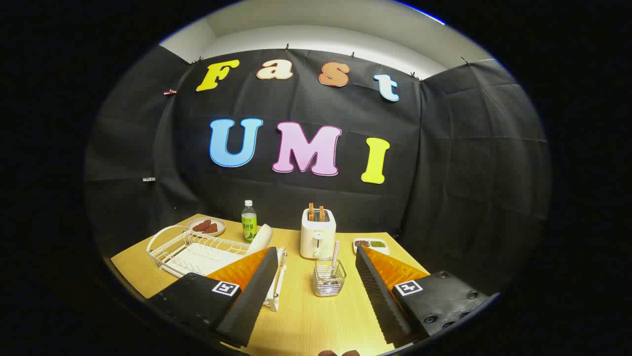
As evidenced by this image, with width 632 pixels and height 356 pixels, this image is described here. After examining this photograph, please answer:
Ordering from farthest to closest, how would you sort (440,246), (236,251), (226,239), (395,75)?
(395,75), (440,246), (226,239), (236,251)

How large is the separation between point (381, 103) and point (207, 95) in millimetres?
1134

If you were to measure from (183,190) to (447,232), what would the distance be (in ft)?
5.30

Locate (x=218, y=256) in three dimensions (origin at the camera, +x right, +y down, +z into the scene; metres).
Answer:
(-0.351, 0.285, 0.423)

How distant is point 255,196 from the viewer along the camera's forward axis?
816 mm

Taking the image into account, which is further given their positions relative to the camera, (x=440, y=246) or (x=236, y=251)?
(x=440, y=246)

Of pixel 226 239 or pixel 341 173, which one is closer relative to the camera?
pixel 226 239

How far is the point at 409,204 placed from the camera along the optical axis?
1002 millimetres

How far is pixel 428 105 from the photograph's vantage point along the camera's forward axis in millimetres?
838

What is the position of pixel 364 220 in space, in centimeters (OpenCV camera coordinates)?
(26.8, 25.3, 94.5)

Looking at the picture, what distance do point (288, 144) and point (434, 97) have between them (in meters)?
1.10

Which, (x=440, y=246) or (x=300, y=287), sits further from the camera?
(x=440, y=246)

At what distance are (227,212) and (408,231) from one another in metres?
1.17

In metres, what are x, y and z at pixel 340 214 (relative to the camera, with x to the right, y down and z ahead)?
(0.115, 0.198, 0.907)

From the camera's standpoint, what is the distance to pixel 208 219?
67.2 cm

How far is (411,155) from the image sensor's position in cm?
94.8

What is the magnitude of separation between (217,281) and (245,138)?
2.791ft

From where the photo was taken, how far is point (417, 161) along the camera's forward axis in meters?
0.97

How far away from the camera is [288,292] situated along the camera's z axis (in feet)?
1.12

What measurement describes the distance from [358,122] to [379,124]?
148 millimetres

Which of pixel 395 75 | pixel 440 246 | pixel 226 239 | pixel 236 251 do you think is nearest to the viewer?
pixel 236 251

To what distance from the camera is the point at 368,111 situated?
866mm

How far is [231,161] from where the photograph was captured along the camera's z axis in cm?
76.7
